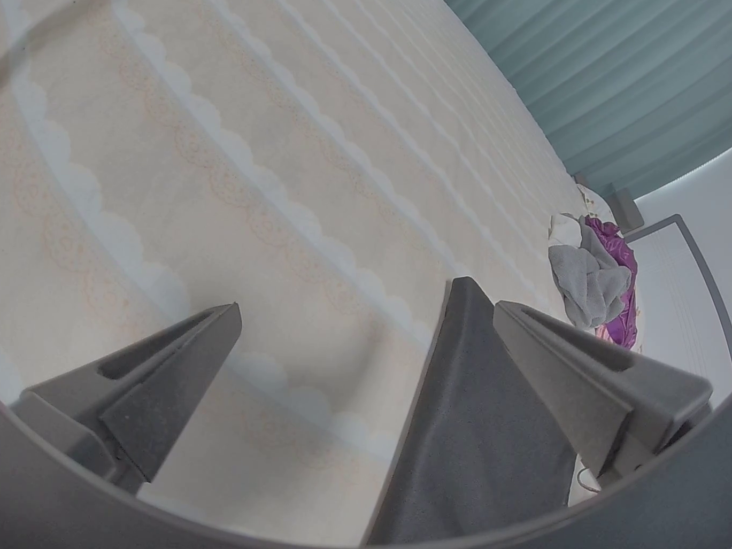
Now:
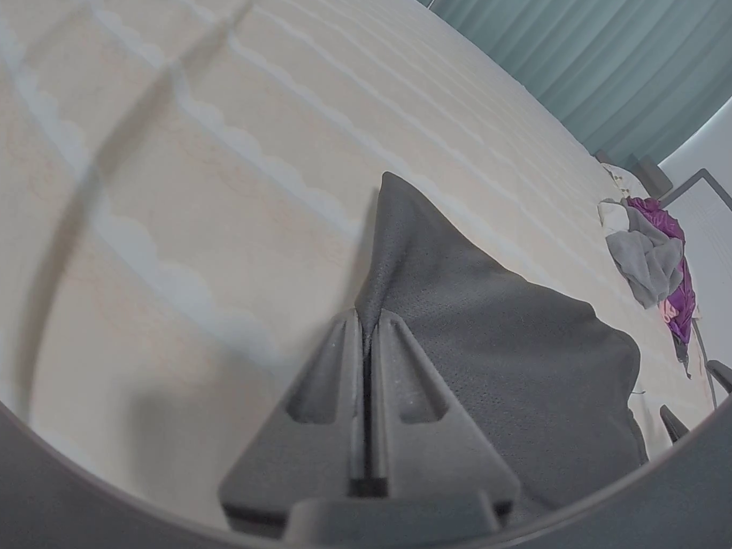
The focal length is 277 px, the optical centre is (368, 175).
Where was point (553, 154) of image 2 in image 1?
[519, 154]
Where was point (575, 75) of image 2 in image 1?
[571, 92]
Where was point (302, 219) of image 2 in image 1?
[174, 117]
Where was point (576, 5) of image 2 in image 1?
[588, 22]
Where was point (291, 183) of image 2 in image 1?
[179, 87]
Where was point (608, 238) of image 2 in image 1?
[552, 248]
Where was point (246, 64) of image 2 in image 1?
out of view
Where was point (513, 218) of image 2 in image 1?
[430, 189]
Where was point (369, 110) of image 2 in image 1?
[299, 50]
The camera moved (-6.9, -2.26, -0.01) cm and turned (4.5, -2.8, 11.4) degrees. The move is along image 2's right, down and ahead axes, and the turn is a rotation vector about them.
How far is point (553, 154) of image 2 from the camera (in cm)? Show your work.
In image 1: (519, 154)
Lens distortion: too large to triangulate
Depth by eye ≈ 55.3 cm
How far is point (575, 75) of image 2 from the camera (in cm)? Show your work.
In image 1: (571, 92)
Lens distortion: too large to triangulate
Depth by eye ≈ 123.1 cm
